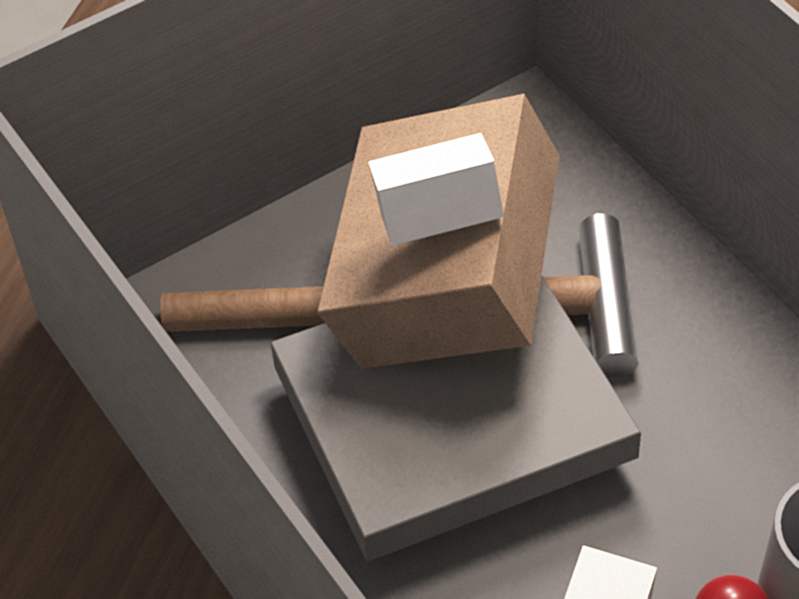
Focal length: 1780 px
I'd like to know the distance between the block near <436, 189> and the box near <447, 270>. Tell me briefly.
~4.9 cm
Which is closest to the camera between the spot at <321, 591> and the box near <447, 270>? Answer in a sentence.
That's the spot at <321, 591>.
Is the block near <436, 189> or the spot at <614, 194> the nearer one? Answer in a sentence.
The nearer one is the block near <436, 189>.
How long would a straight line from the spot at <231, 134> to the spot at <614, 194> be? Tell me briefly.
Just about 26.1 cm.
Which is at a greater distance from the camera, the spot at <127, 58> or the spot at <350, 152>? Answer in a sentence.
I'd go with the spot at <350, 152>.
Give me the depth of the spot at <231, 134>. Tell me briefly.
Depth: 112.3 cm.
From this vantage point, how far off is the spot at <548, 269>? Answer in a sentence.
That's 115.2 cm.
